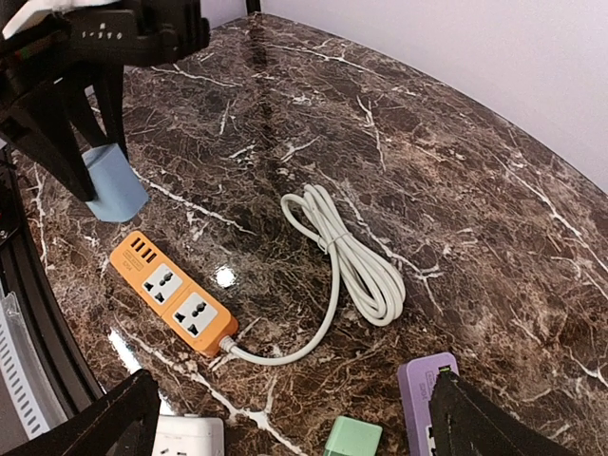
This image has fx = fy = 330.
1. Is the purple power strip seen at (419,374) within the 410 mm mark from the gripper's fingertips when measured in a straight line? Answer yes or no.
yes
2. What's the vertical direction in the image for the gripper to retreat from the small green adapter cube seen at (353,437)?
up
3. Which lateral side of the small green adapter cube seen at (353,437), as seen in the photo, are the fingertips on?
left
